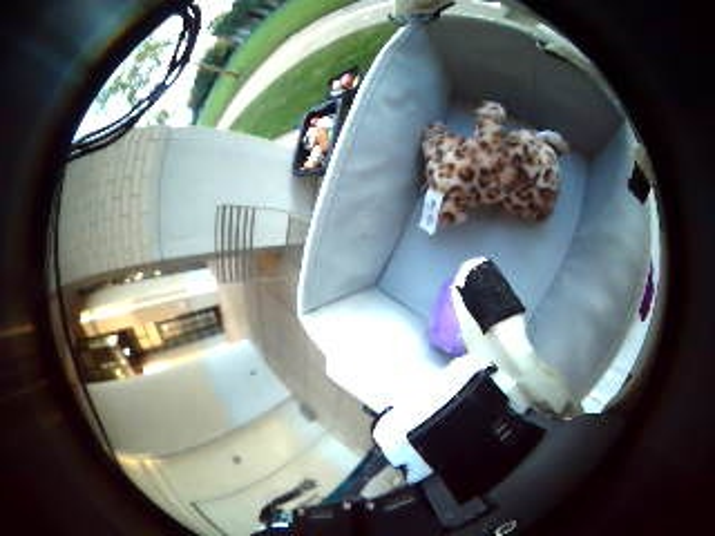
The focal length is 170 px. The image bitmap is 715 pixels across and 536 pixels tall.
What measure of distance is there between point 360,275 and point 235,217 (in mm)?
1098

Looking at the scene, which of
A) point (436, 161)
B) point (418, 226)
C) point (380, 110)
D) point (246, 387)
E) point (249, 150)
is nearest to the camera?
point (380, 110)

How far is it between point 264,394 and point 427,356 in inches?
147.68

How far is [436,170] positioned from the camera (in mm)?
134

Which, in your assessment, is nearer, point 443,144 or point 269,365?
point 443,144

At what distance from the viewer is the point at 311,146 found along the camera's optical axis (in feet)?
3.435

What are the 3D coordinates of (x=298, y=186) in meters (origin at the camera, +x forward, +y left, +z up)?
(1.266, 0.462, 0.628)

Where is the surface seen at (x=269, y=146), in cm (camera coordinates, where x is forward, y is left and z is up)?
(98.1, 61.8, 84.6)

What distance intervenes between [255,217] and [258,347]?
332.8cm

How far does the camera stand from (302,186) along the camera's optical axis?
4.250 ft

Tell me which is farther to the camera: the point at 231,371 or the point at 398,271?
the point at 231,371

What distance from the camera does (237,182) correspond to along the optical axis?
904 mm

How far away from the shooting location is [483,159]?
0.103 m

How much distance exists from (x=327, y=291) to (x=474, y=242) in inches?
7.28

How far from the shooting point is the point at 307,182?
1312 millimetres

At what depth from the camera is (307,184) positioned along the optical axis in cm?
132.2

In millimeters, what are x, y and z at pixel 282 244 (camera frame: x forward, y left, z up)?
(1299, 584, 156)

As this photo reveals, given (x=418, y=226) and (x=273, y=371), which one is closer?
(x=418, y=226)

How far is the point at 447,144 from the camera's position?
4.71 inches

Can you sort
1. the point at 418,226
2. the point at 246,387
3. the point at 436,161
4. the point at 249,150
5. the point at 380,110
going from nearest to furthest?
the point at 380,110 → the point at 436,161 → the point at 418,226 → the point at 249,150 → the point at 246,387

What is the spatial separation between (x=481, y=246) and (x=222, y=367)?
4.631 m

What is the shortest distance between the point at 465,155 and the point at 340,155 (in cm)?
10.3

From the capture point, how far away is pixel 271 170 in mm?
1059
